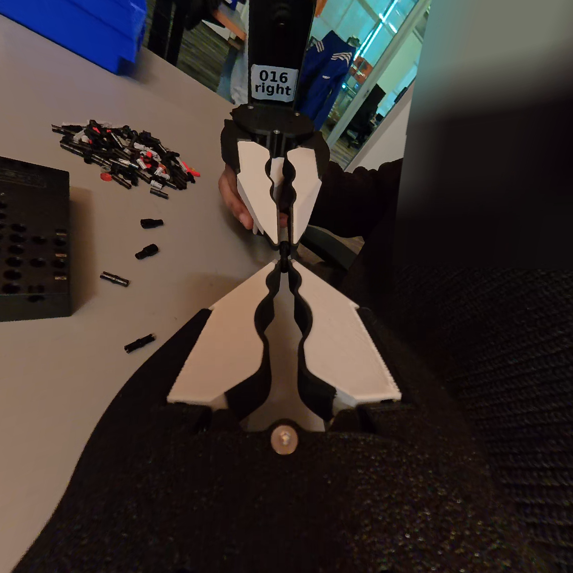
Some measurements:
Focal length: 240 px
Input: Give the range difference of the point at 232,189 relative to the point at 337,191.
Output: Just about -4.4 inches.
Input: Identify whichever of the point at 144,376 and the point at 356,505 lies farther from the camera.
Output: The point at 144,376 is more distant.
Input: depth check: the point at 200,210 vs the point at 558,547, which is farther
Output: The farther one is the point at 200,210.
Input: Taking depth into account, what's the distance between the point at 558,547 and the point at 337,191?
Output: Somewhere around 13.5 inches.
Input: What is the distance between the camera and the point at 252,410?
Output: The depth is 3.0 inches.
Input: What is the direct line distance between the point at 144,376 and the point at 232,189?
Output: Roughly 7.8 inches in a straight line.
